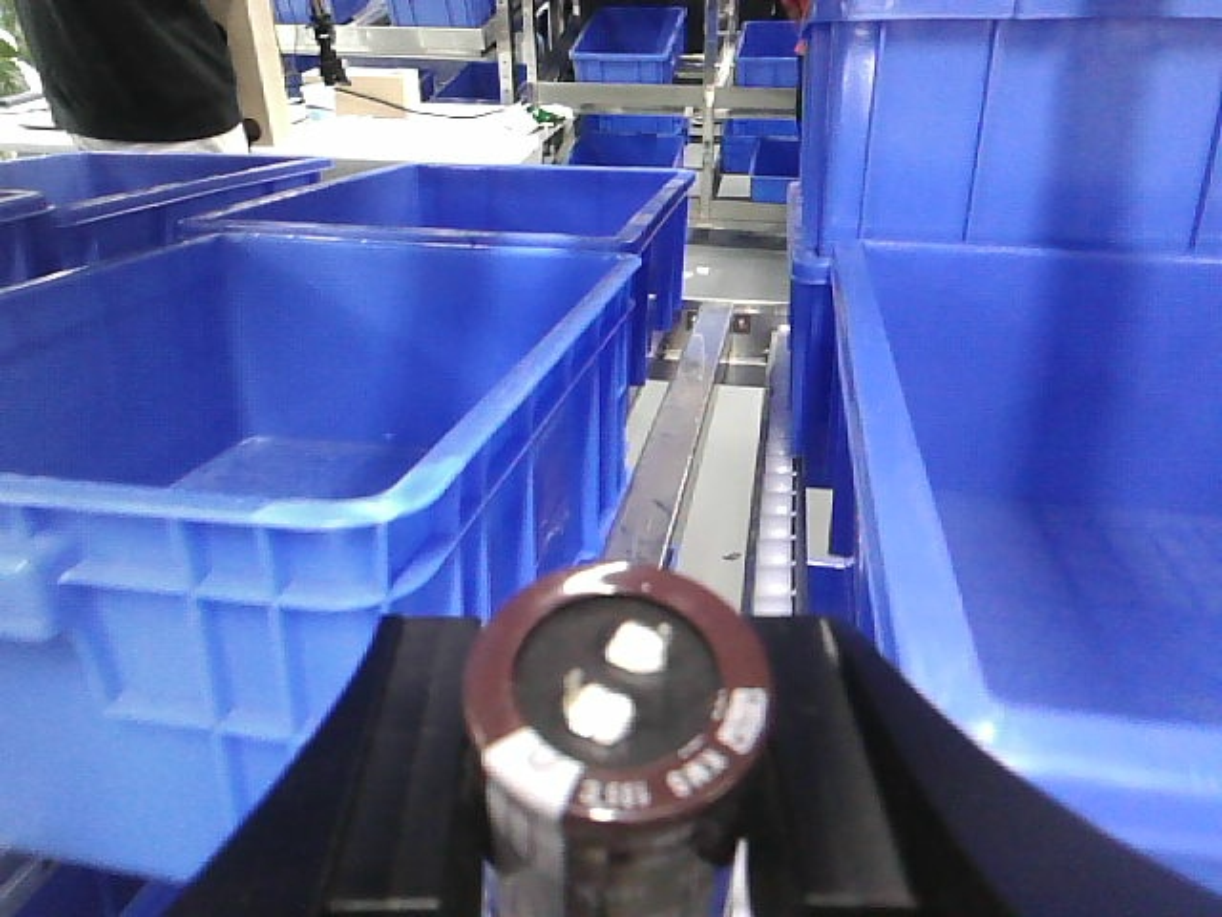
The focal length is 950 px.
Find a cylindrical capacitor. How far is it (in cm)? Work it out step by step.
Position in the image: (617, 686)
Opposite edges: (472, 739), (764, 739)
Apparent size = 764 - 472 = 292 px
Actual size ≈ 2.6 cm
Distance = focal length · actual size / apparent size = 950 · 2.6 / 292 = 8.5 cm
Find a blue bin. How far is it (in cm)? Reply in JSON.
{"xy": [277, 440], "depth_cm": 71.1}
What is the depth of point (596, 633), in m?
0.093
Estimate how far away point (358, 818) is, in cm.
7.8
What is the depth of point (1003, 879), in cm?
6.6
